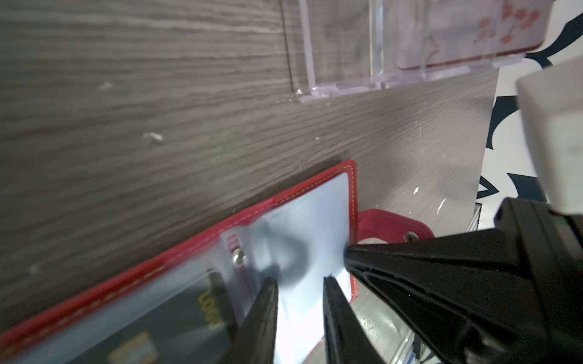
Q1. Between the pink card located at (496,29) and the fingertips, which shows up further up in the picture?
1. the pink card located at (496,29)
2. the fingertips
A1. 1

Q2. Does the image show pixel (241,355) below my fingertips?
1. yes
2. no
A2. 1

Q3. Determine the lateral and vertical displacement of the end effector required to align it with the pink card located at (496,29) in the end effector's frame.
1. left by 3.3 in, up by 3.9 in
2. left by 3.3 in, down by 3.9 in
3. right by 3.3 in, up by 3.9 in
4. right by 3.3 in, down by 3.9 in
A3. 3

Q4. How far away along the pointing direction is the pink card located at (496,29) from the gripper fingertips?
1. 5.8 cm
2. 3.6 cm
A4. 2

